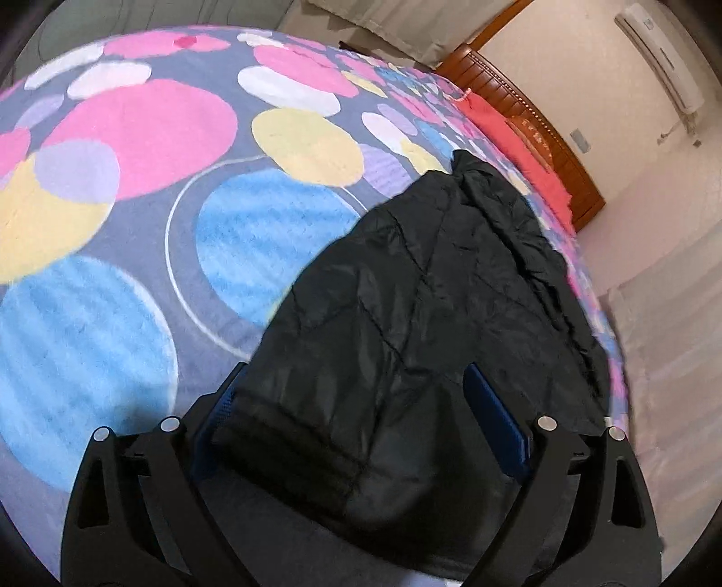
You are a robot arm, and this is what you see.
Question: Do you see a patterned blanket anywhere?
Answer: Yes

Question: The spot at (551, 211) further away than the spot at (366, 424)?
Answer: Yes

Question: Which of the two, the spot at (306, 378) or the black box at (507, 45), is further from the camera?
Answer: I can't tell, because I don't see any black box.

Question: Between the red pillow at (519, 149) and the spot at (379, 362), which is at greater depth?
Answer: The red pillow at (519, 149)

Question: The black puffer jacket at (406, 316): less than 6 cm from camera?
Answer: No

